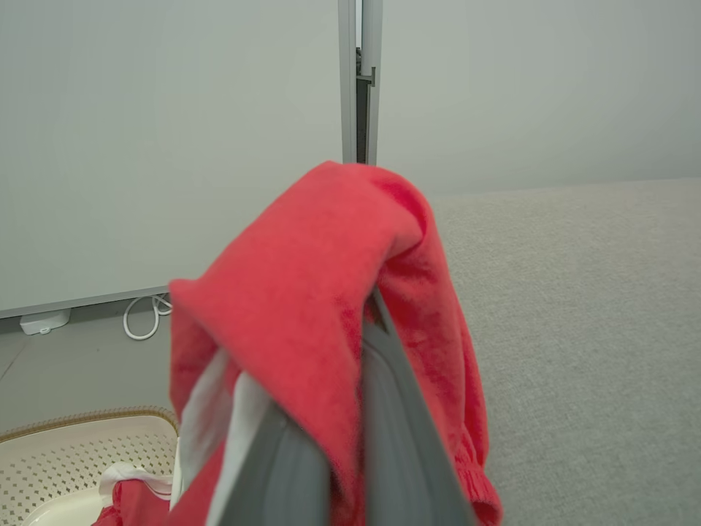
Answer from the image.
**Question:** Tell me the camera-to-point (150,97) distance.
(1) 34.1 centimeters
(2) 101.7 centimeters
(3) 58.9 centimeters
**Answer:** (3)

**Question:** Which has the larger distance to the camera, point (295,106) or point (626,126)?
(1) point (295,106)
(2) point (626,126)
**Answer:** (2)

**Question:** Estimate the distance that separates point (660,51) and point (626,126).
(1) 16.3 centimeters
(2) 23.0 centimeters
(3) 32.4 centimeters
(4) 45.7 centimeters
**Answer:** (1)

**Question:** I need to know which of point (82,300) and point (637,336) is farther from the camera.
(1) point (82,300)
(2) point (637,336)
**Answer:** (1)

